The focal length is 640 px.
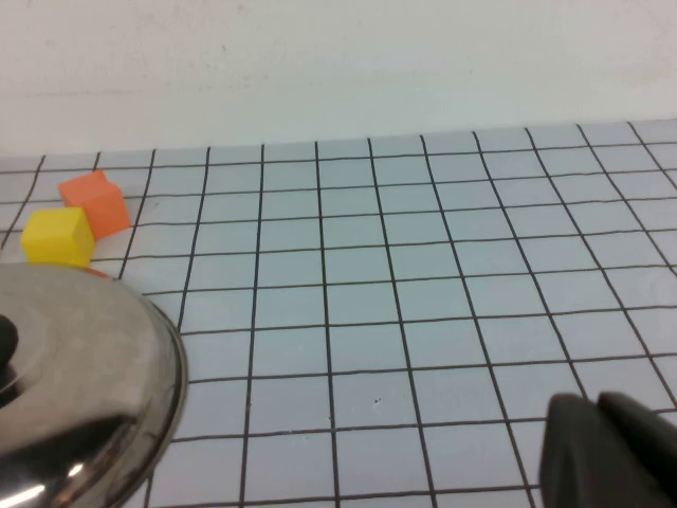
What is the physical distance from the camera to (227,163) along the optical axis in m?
0.60

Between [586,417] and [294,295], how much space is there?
1.210 feet

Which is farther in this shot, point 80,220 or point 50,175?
point 50,175

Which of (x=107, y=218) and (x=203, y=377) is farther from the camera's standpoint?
(x=107, y=218)

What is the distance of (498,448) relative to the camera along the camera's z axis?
37.2 centimetres

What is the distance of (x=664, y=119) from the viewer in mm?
662

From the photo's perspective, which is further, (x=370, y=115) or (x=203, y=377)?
(x=370, y=115)

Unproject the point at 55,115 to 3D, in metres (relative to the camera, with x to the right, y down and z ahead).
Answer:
(-0.251, -0.136, 0.578)

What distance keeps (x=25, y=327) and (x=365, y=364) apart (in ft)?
0.68

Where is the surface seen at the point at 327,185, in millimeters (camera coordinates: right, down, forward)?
(-8, -73, 572)

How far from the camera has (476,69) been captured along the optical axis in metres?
0.60

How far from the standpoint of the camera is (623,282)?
482 mm

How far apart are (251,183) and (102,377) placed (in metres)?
0.26

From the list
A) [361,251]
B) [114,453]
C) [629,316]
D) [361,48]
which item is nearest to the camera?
[114,453]

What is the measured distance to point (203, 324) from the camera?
1.453ft

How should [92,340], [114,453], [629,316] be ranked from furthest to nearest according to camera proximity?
[629,316] > [92,340] > [114,453]

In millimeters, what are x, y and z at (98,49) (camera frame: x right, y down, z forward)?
(-199, -183, 543)

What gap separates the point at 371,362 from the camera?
41.9 centimetres

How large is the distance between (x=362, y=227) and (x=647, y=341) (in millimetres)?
225

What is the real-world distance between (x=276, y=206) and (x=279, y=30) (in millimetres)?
151

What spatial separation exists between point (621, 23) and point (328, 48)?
0.27 m

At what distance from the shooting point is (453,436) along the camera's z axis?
0.38 m

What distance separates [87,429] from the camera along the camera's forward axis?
13.40 inches
